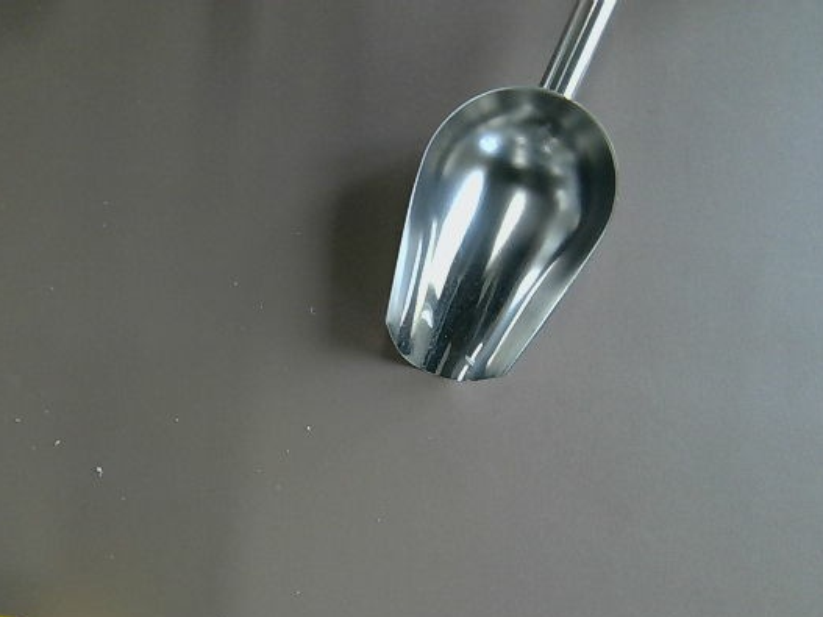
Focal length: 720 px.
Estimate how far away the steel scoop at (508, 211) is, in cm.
36.1
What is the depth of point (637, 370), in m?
0.396
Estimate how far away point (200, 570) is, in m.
0.387
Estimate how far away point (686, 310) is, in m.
0.398
